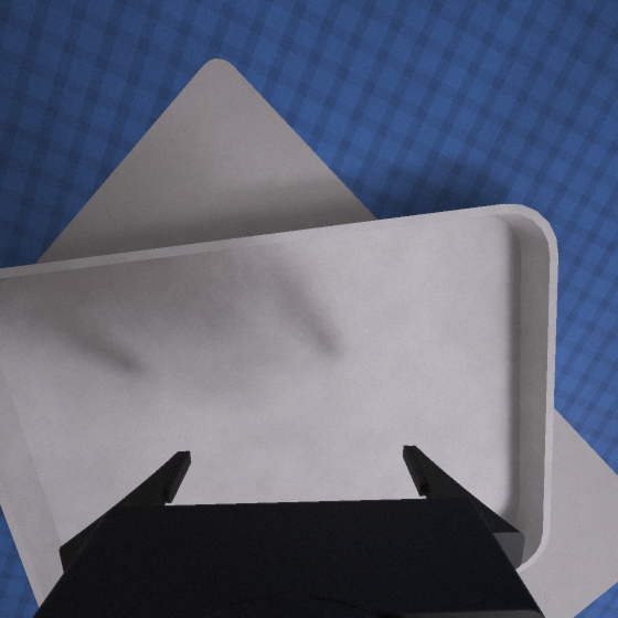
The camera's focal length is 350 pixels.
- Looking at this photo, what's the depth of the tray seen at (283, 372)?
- 7.6 inches.
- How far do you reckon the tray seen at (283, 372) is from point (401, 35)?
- 7.0 inches.
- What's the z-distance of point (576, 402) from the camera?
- 8.4 inches.
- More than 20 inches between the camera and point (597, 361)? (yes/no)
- No.
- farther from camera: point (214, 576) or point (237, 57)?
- Point (237, 57).
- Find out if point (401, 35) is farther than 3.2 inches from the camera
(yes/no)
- Yes.
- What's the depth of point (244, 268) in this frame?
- 7.0 inches.
